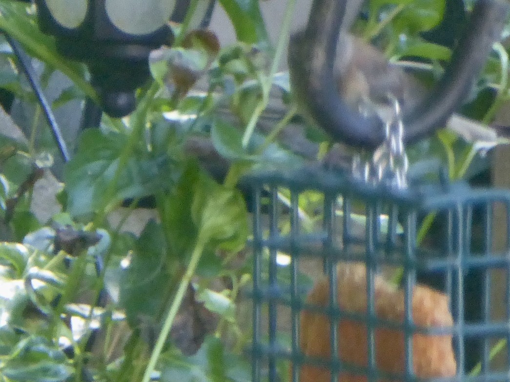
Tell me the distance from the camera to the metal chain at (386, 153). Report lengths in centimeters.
Depth: 52.5 cm.
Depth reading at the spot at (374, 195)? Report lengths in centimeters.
Maybe 50.1 cm.
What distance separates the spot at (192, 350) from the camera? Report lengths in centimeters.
About 60.6 cm.
